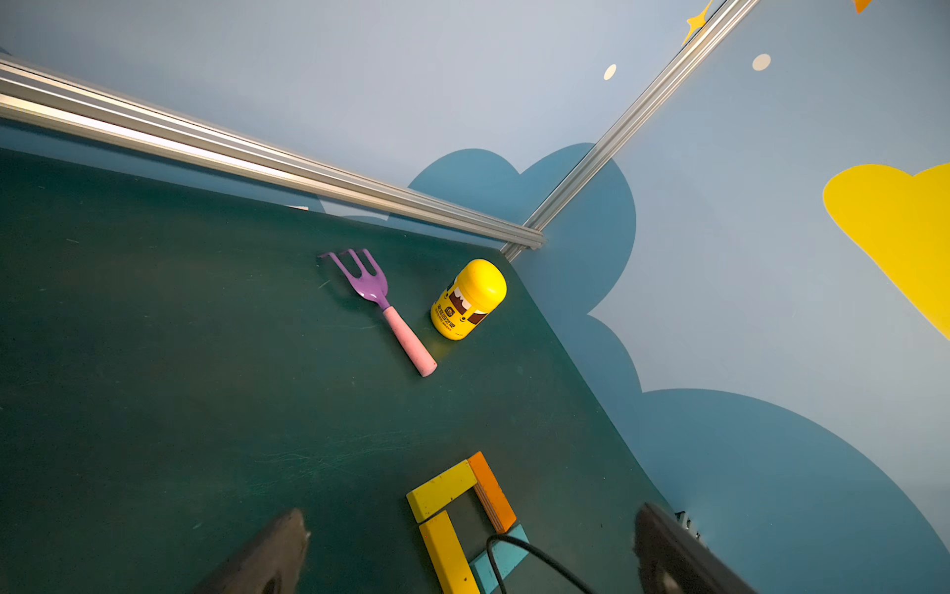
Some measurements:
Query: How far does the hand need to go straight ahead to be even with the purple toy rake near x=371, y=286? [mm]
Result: 346mm
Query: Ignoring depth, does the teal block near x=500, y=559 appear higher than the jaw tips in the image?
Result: no
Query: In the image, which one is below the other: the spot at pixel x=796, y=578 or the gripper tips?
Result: the spot at pixel x=796, y=578
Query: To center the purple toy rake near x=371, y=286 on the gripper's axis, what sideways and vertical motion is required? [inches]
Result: 5.1in to the left, 3.1in down
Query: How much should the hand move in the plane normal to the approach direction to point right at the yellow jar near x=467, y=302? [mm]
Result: 3mm to the left, 104mm down
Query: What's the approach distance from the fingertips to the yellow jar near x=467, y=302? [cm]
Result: 35.9cm
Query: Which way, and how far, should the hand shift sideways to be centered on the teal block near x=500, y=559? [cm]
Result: 3.3cm to the right
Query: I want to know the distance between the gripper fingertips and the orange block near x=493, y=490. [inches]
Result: 13.1in
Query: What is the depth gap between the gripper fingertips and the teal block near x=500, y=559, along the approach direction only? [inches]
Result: 5.8in
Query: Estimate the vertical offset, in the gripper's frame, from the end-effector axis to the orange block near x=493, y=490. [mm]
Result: 262mm down
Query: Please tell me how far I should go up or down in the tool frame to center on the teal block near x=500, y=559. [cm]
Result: 29.0cm down
